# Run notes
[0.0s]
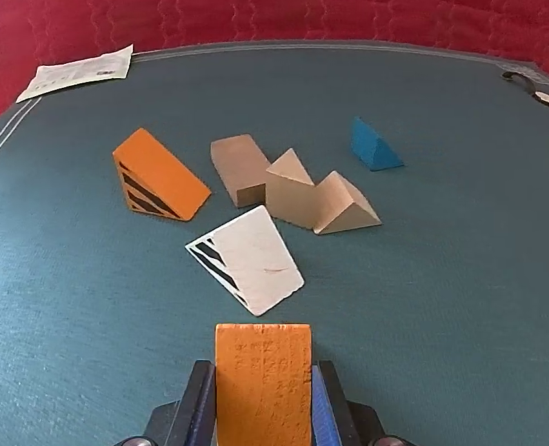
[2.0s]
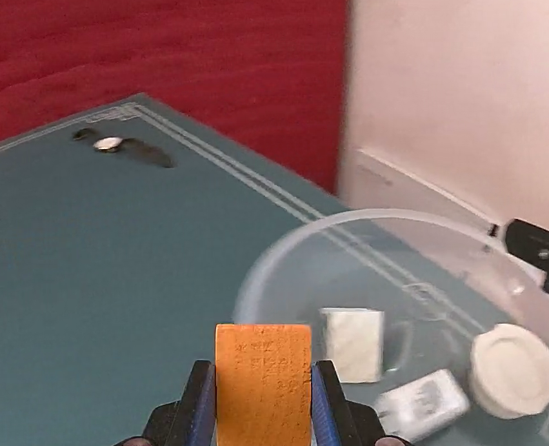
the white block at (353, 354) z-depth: 20.9 cm
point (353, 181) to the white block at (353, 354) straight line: 86.0 cm
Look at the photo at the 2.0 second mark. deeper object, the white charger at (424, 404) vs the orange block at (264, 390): the white charger
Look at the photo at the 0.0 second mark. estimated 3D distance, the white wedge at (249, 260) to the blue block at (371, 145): 12.5 cm
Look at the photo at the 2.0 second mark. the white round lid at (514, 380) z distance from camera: 18.7 cm
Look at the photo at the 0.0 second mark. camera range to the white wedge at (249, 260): 17.2 cm
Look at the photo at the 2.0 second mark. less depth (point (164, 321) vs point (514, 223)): point (514, 223)
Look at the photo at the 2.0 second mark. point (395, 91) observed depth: 84.4 cm
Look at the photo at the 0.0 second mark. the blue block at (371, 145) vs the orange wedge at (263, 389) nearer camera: the orange wedge
